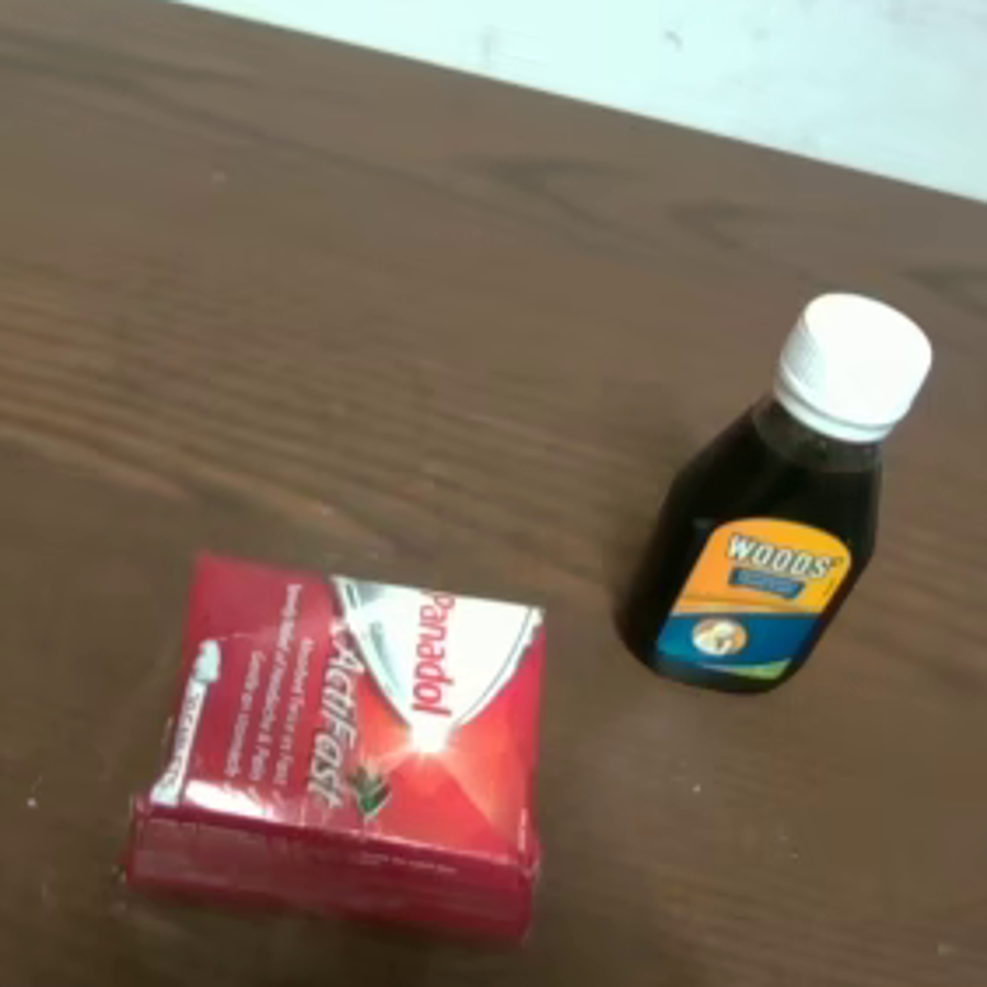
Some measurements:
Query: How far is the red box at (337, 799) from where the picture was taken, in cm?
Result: Approx. 23.1cm.
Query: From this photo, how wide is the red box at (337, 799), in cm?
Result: Approx. 7.6cm.
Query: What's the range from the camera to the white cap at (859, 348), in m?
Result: Approx. 0.251m.
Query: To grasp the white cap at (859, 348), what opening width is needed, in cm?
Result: Approx. 2.9cm.
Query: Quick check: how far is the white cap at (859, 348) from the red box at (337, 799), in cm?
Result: Approx. 14.8cm.
